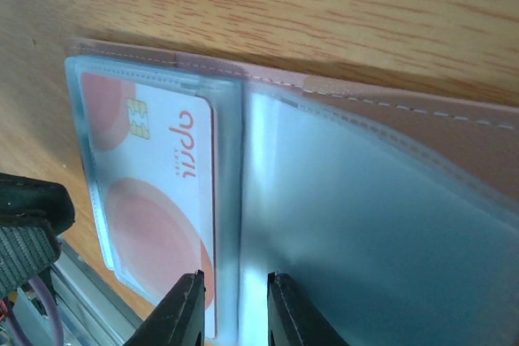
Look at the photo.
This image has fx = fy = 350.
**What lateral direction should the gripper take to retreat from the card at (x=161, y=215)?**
right

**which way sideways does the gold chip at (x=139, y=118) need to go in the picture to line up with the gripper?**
right

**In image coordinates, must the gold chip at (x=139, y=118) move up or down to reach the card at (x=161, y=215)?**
down

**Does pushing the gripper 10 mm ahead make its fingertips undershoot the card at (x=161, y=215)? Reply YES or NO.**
YES

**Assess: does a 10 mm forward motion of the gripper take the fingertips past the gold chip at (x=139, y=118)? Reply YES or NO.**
NO

